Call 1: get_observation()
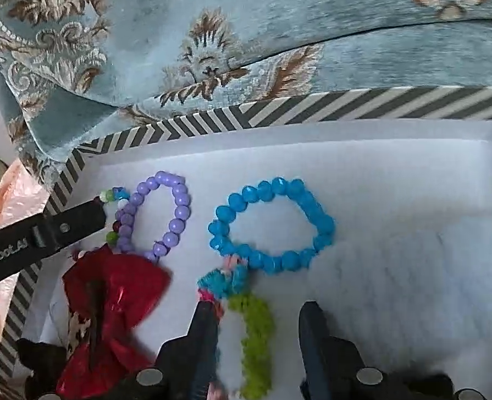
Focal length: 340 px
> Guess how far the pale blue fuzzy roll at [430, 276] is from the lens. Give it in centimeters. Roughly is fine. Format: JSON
{"value_cm": 9}
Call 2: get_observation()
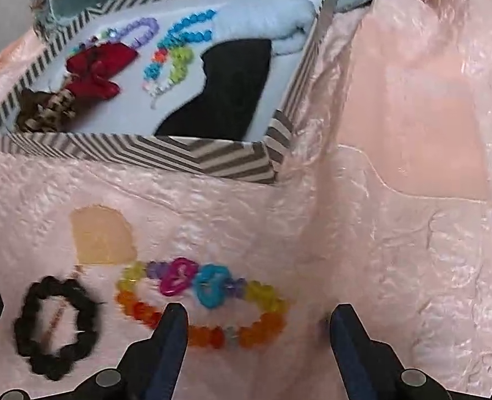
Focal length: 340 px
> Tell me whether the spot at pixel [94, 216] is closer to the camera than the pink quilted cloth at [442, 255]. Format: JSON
{"value": false}
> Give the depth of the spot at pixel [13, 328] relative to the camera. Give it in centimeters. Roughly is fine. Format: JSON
{"value_cm": 17}
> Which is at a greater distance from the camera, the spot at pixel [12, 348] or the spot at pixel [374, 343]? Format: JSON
{"value": "spot at pixel [12, 348]"}
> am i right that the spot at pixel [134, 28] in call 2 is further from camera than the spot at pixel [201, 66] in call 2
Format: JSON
{"value": true}
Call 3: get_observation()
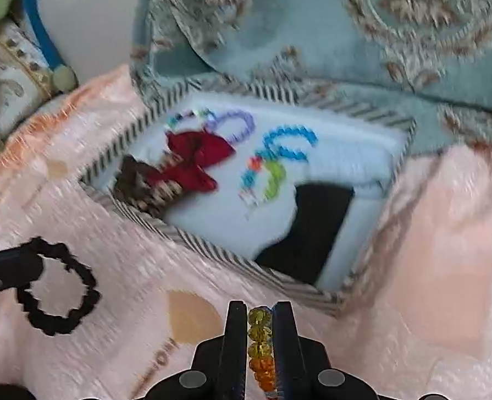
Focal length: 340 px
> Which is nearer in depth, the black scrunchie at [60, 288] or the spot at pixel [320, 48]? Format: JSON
{"value": "black scrunchie at [60, 288]"}
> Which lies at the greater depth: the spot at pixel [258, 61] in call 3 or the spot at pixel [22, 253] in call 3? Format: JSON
{"value": "spot at pixel [258, 61] in call 3"}
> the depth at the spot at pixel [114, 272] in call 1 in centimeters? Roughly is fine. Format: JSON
{"value_cm": 19}
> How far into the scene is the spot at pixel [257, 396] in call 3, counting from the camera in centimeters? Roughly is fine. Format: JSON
{"value_cm": 20}
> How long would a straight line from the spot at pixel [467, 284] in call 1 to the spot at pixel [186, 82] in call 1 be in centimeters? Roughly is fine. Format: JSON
{"value_cm": 23}
